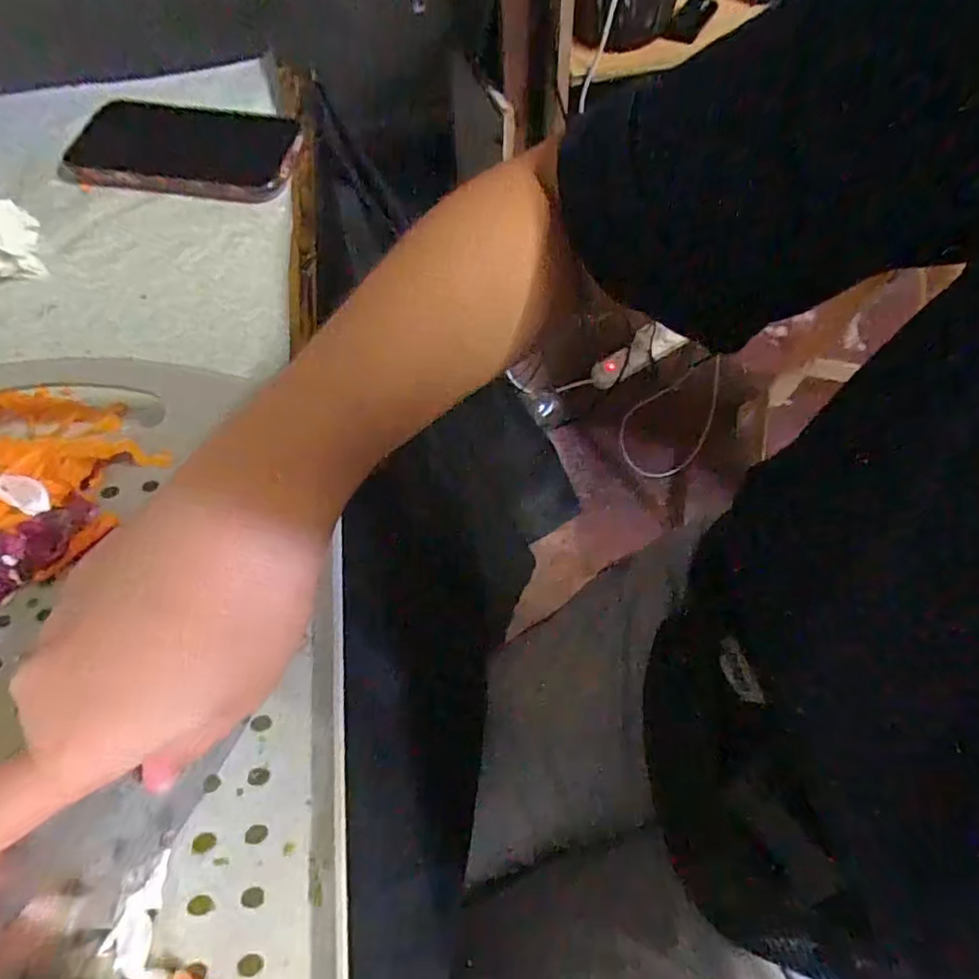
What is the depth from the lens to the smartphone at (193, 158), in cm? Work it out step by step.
Opposite edges: (69, 144), (291, 169)
True span across the view: about 15.9 cm
Span in pixels = sqrt((291 - 69)^2 + (169 - 144)^2) = 223 px
Focal length: about 610 px
Distance from the camera = focal length * true span / span in pixels = 610 * 15.9 / 223 = 43.5 cm
